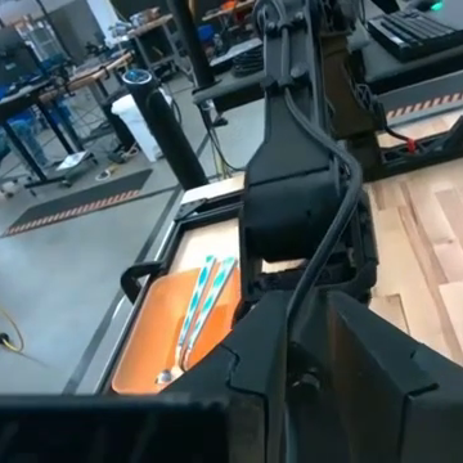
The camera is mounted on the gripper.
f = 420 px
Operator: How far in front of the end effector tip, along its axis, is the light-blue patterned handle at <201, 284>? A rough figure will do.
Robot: around 38 centimetres
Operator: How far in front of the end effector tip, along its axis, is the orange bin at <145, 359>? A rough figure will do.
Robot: around 32 centimetres
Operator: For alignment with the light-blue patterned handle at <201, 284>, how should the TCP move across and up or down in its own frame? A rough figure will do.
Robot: 10 centimetres to the left; 19 centimetres down
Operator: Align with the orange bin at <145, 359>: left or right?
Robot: left
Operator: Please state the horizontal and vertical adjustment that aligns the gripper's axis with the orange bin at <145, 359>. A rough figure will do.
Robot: 16 centimetres to the left; 26 centimetres down
